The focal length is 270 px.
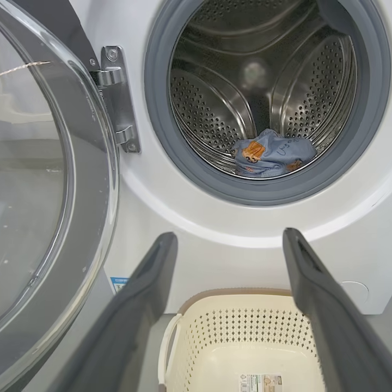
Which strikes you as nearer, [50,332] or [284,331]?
[50,332]

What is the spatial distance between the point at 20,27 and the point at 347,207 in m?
0.450

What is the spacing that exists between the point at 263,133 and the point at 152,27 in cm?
27.9

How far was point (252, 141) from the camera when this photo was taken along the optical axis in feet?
1.680

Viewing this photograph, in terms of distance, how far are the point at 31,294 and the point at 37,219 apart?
6.9 cm

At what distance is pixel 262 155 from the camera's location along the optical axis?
0.497 m

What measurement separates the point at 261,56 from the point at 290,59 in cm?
7.1

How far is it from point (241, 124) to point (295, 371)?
568 millimetres

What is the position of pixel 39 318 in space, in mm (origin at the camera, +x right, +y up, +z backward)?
(-126, -100, -236)

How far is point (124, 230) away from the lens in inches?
18.68

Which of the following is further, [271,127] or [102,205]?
[271,127]

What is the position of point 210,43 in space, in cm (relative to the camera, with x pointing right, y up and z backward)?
(3.2, 35.2, -61.0)

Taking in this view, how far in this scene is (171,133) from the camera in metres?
0.394

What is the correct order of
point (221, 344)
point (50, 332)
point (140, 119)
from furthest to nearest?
point (221, 344)
point (140, 119)
point (50, 332)

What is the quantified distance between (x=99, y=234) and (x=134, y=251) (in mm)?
252

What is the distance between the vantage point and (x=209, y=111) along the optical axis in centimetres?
71.1

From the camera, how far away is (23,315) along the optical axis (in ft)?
0.818

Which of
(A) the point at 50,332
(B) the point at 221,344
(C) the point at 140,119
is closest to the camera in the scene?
(A) the point at 50,332

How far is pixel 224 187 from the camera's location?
1.421 ft

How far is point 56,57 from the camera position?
0.195 meters

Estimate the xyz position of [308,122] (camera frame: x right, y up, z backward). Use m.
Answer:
(0.301, 0.198, -0.687)

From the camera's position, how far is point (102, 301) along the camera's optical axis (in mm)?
601

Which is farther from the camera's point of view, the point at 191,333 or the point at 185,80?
the point at 185,80
